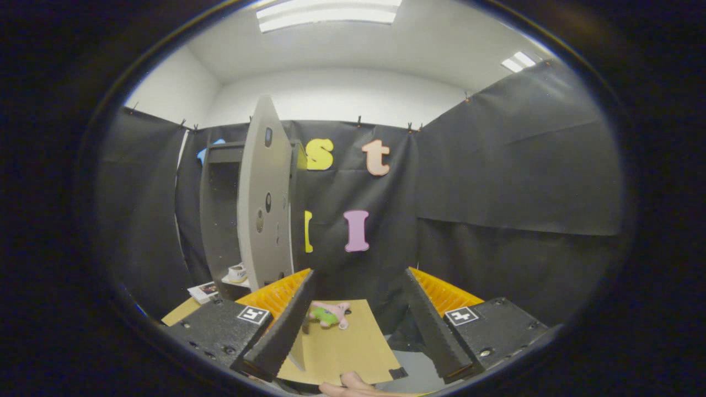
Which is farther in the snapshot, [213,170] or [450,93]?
[450,93]

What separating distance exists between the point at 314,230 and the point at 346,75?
1572 mm

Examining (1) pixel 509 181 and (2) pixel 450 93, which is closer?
(1) pixel 509 181

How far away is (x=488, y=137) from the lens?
1.886ft

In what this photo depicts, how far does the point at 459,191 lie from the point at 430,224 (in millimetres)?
364

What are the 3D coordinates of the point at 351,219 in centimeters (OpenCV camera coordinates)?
(-4.4, 9.9, 115.8)

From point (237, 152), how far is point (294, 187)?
27.3 centimetres

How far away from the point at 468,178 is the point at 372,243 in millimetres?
764

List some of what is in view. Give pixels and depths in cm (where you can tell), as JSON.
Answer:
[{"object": "printed card", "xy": [203, 290]}, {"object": "grey shoe cabinet", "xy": [220, 215], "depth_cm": 62.3}, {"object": "small light shoe", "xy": [238, 273], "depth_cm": 56.6}, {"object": "brown cardboard sheet", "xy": [342, 342]}]

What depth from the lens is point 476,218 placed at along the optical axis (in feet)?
2.26

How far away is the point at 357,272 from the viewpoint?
1185mm

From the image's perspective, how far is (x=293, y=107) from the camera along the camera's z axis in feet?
3.86

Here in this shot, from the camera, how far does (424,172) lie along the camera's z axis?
1122mm

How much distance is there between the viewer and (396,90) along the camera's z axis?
1.29 metres

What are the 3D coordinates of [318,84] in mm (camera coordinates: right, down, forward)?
(-350, -1217, 1210)

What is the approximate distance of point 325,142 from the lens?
1.12 metres

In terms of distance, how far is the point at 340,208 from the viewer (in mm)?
1149

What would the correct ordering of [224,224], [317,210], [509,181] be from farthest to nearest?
[317,210], [224,224], [509,181]
